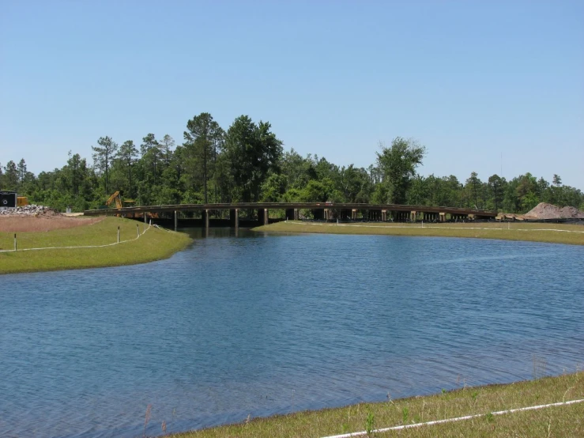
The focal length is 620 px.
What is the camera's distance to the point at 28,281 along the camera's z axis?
54.1 metres

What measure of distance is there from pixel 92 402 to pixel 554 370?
60.7 ft

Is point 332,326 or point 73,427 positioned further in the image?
point 332,326

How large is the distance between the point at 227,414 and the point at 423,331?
1632 centimetres

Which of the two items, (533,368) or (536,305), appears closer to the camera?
(533,368)

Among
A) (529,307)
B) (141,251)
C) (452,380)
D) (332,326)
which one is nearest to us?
(452,380)

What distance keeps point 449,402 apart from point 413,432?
15.1 ft

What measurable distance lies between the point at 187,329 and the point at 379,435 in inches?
854

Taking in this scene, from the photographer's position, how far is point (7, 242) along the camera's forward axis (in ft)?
227

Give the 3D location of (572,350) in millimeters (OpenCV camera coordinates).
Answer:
(13317, 6246, 29516)

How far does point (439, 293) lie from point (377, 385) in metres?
25.8

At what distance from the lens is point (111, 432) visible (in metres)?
19.9

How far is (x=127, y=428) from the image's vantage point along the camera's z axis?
20344 millimetres

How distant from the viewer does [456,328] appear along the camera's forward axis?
3547 centimetres

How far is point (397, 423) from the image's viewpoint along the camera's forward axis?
1717cm

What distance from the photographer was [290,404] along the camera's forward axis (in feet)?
73.3

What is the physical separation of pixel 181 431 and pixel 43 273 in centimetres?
4536

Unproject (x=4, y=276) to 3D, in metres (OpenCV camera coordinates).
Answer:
(-26.41, 5.26, 57.09)

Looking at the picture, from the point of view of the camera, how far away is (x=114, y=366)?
27969 millimetres

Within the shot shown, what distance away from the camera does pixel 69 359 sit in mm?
29141

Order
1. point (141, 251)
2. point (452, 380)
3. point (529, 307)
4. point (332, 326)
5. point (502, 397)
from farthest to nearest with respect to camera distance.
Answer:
point (141, 251) > point (529, 307) > point (332, 326) > point (452, 380) > point (502, 397)

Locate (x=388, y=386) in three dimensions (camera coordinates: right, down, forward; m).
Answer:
(3.78, 6.55, 24.36)
